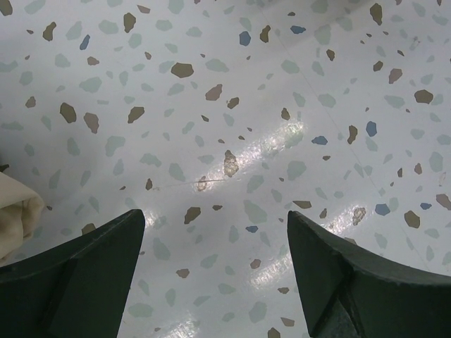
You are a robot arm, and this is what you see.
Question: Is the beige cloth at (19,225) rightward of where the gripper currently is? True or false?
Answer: false

